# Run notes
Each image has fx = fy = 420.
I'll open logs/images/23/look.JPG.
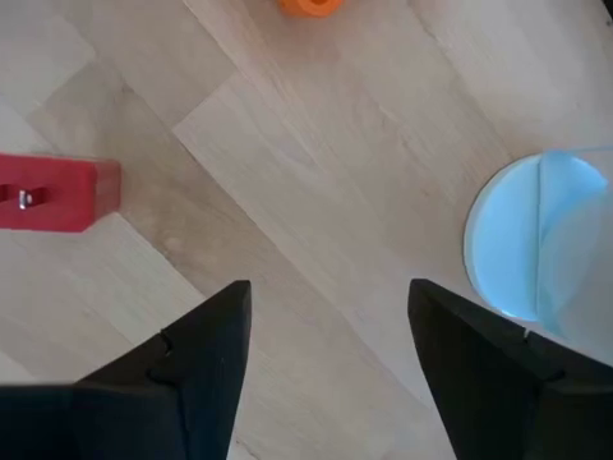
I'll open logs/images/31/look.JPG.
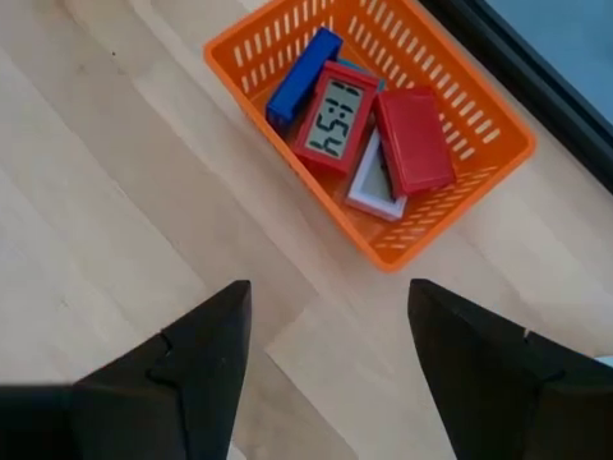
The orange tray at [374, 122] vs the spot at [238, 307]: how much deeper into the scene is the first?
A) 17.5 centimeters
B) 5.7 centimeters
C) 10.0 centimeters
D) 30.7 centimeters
A
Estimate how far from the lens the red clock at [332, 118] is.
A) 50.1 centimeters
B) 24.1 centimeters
B
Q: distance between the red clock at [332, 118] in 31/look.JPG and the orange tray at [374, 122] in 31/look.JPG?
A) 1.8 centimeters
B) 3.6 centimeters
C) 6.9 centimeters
B
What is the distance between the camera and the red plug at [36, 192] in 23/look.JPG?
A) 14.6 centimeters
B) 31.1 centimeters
A
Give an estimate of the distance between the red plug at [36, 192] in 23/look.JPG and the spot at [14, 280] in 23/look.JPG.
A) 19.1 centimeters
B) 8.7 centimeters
B
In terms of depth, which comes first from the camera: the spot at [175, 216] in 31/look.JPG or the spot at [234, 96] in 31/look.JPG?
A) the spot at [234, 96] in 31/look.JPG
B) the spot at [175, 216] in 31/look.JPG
A
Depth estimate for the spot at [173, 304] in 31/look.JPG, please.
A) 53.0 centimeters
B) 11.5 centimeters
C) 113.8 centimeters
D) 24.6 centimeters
D
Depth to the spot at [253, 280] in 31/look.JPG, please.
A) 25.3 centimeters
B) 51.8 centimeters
A
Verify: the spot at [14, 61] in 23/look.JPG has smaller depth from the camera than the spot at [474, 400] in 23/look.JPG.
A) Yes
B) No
B
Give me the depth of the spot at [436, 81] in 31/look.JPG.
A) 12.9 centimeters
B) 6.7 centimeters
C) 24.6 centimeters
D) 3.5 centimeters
C
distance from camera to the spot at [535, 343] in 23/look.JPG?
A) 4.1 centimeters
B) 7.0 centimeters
B
